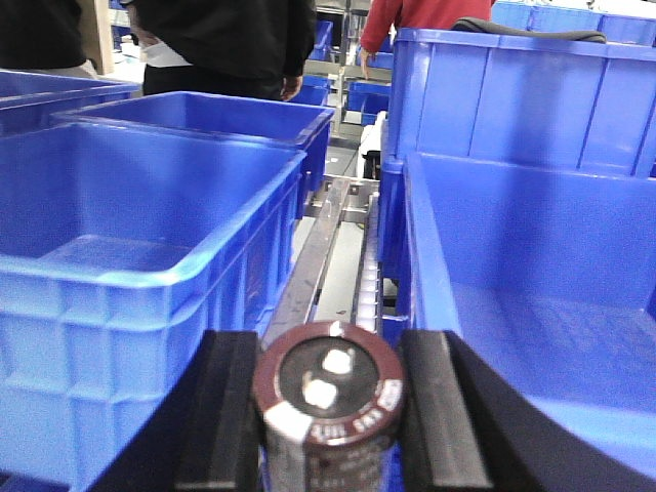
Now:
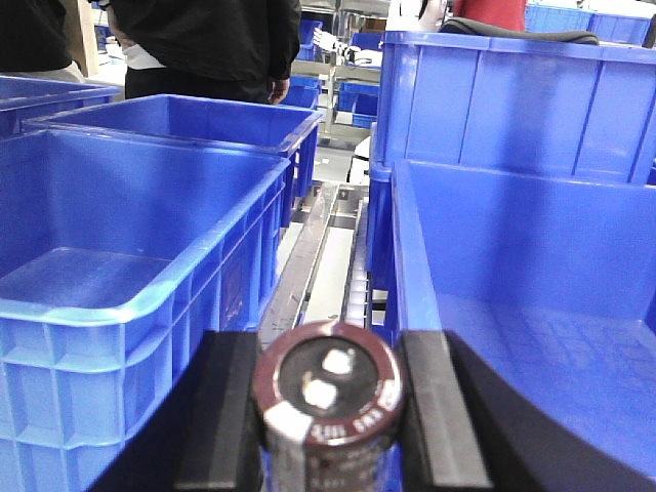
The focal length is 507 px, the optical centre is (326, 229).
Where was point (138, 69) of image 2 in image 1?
[160, 67]
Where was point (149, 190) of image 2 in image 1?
[171, 180]
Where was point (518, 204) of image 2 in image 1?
[525, 196]
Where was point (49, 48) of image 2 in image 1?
[65, 46]
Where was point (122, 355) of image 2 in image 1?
[167, 315]
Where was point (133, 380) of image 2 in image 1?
[174, 341]
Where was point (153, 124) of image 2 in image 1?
[172, 119]
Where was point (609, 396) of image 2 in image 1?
[610, 377]
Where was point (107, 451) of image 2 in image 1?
[147, 407]
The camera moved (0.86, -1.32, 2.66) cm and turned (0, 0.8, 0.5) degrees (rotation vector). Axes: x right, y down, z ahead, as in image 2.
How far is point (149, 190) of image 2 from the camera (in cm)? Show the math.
Same point in image 1: (171, 180)
Lens distortion: small
Without the rotation = (171, 180) rotated by (0, -0.8, -0.5) degrees = (163, 181)
Parallax in x = 163 - 149 = 14 px
Pixels from centre = 163 - 326 = -163 px
Depth = (focal length * move right - pixels from centre * move ahead) / parallax = (507 * 0.86 - (-163) * 2.66) / 14 = (436.02 - (-433.58)) / 14 = 869.6 / 14 = 62.1 cm
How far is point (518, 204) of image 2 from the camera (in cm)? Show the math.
Same point in image 1: (525, 196)
Lens distortion: small
Without the rotation = (525, 196) rotated by (0, -0.8, -0.5) degrees = (517, 194)
Parallax in y = 194 - 204 = -10 px
Pixels from centre = 194 - 229 = -35 px
Depth = (focal length * move down - pixels from centre * move ahead) / parallax = (507 * (-1.32) - (-35) * 2.66) / (-10) = (-669.24 - (-93.1)) / (-10) = -576.14 / (-10) = 57.6 cm
